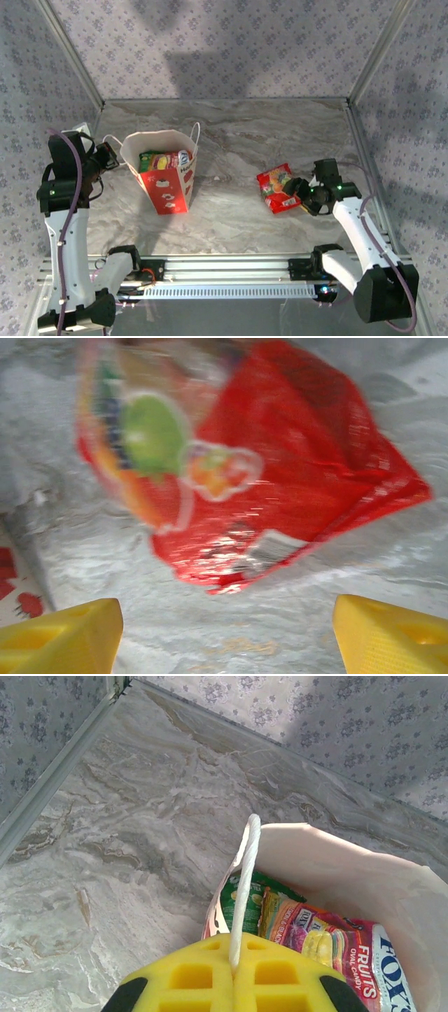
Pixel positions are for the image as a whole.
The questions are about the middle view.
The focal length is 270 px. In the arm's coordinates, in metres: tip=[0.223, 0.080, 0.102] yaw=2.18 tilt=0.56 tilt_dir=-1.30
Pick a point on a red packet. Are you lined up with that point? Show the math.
Red packet: at (237, 471)
Spot straight below the gripper: (269, 563)
Offset right in the image ≈ -0.007 m
Offset up in the image ≈ 0.045 m
Image right, in the arm's axes = (cos(yaw), sin(yaw)) = (cos(2.18), sin(2.18)) = (-0.572, 0.820)
Image up, in the arm's axes = (-sin(yaw), cos(yaw)) = (-0.820, -0.572)
Move = offset right × image right + offset up × image up = -0.007 × (-0.572, 0.820) + 0.045 × (-0.820, -0.572) = (-0.033, -0.031) m
Goal = tip + move = (0.223, 0.080) + (-0.033, -0.031) = (0.190, 0.049) m
Distance to move = √((-0.033)² + (-0.031)²) = 0.045 m
Lined up (within 0.02 m)? 0.045 ≥ 0.02, so no
